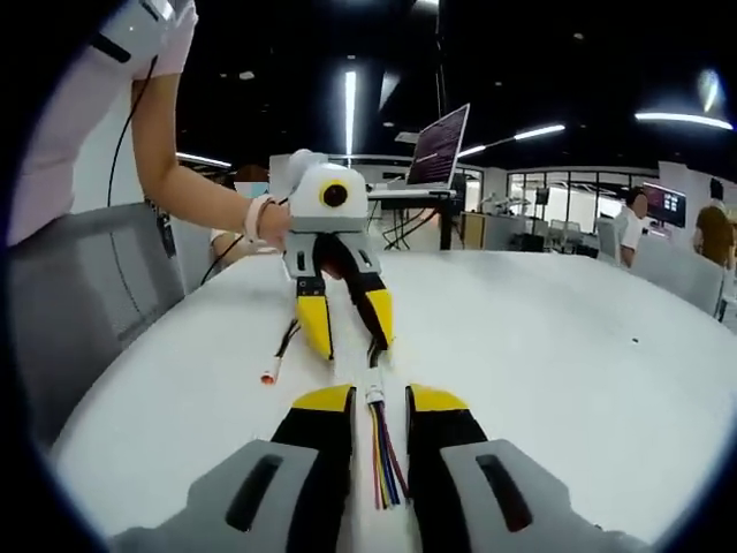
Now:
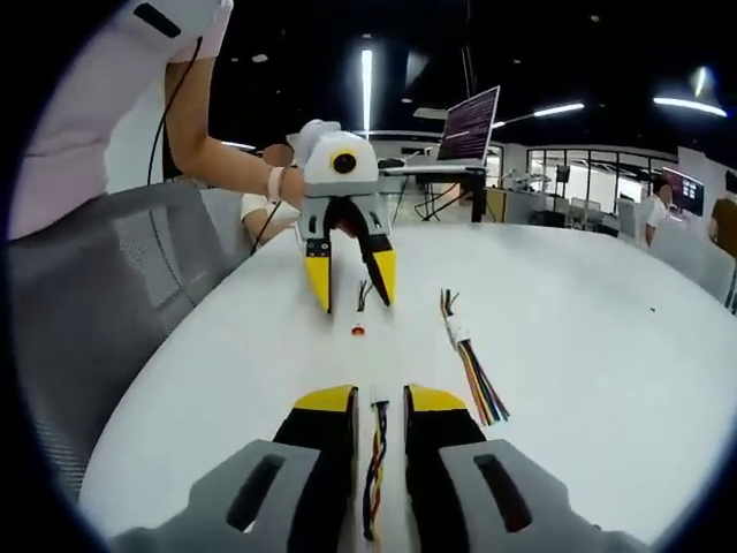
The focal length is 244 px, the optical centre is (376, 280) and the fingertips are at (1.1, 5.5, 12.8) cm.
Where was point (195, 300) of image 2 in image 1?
[155, 316]
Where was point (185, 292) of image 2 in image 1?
[143, 312]
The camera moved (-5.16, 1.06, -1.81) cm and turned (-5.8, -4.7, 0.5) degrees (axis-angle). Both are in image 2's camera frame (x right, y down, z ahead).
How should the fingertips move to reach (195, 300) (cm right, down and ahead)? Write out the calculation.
In image 1: (155, 316)
Lens distortion: too large to triangulate
Depth: about 23.9 cm
Right of the camera: about -22.4 cm
Down from the camera: about 2.4 cm
From the fingertips = (right, down, depth) - fingertips = (-22.4, 2.4, 23.9) - (1.1, 5.5, 12.8) = (-23.5, -3.1, 11.1) cm
Is that point where the fingertips would close? no
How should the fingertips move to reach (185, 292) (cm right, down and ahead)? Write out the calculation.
In image 1: (143, 312)
Lens distortion: too large to triangulate
Depth: about 22.8 cm
Right of the camera: about -23.1 cm
Down from the camera: about 1.4 cm
From the fingertips = (right, down, depth) - fingertips = (-23.1, 1.4, 22.8) - (1.1, 5.5, 12.8) = (-24.2, -4.1, 10.0) cm
Is that point where the fingertips would close? no
